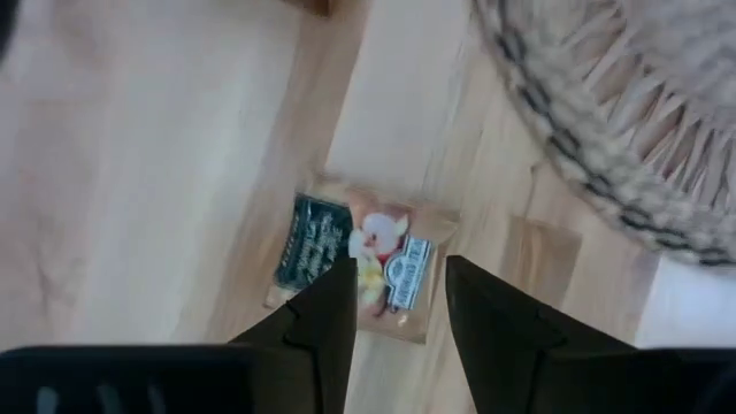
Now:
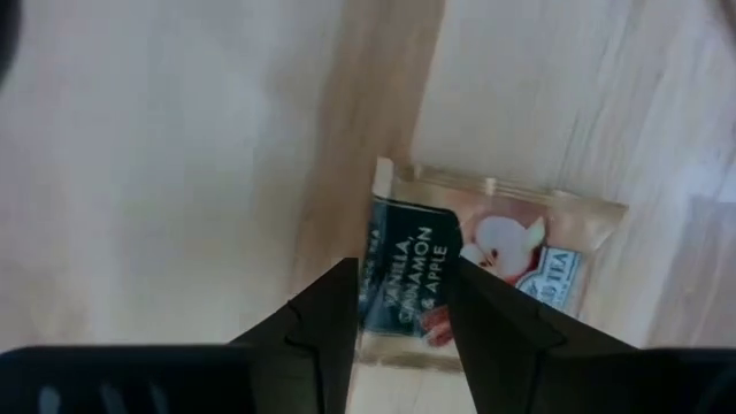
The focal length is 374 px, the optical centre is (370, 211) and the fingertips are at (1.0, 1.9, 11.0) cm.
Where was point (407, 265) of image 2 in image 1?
[314, 240]
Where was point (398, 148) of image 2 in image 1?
[317, 162]
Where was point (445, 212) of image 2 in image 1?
[343, 207]
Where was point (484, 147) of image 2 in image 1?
[372, 167]
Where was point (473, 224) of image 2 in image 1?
[360, 217]
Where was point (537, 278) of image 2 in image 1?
[402, 257]
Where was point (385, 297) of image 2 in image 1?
[300, 262]
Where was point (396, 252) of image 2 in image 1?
[308, 231]
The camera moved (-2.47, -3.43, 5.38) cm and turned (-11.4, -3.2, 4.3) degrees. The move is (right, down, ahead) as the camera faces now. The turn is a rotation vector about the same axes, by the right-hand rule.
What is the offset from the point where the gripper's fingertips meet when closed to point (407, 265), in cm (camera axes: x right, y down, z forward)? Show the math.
Match in image 1: (314, 240)
Lens distortion: small
With the camera's turn undone = (314, 240) rotated by (11.4, 3.2, -4.3) degrees = (335, 169)
Parallax in y = 169 - 265 = -96 px
Pixels from centre = 169 - 211 = -42 px
Depth = (focal length · move down - pixels from centre · move ahead) / parallax = (374 · (-3.43) - (-42) · 5.38) / (-96) = (-1282.82 - (-225.96)) / (-96) = -1056.86 / (-96) = 11.0 cm
Right of the camera = (x - centre x) · depth / focal length = (407 - 370) · 11.0 / 374 = 1.1 cm
Down from the camera = (y - centre y) · depth / focal length = (265 - 211) · 11.0 / 374 = 1.6 cm
Offset = (right, down, depth) - fingertips = (1.1, 1.6, 11.0) - (1.0, 1.9, 11.0) = (0.1, -0.3, 0.0) cm
Between the fingers? yes
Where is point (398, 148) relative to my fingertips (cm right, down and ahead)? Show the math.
Match in image 1: (317, 162)
Lens distortion: small
With the camera's turn undone = (317, 162) rotated by (11.4, 3.2, -4.3) degrees = (330, 87)
Parallax in x = 330 - 398 = -68 px
Pixels from centre = 330 - 370 = -40 px
Depth = (focal length · move right - pixels from centre · move ahead) / parallax = (374 · (-2.47) - (-40) · 5.38) / (-68) = (-923.78 - (-215.2)) / (-68) = -708.58 / (-68) = 10.4 cm
Right of the camera = (x - centre x) · depth / focal length = (398 - 370) · 10.4 / 374 = 0.8 cm
Down from the camera = (y - centre y) · depth / focal length = (148 - 211) · 10.4 / 374 = -1.8 cm
Offset = (right, down, depth) - fingertips = (0.8, -1.8, 10.4) - (1.0, 1.9, 11.0) = (-0.2, -3.7, -0.6) cm
Between the fingers? no
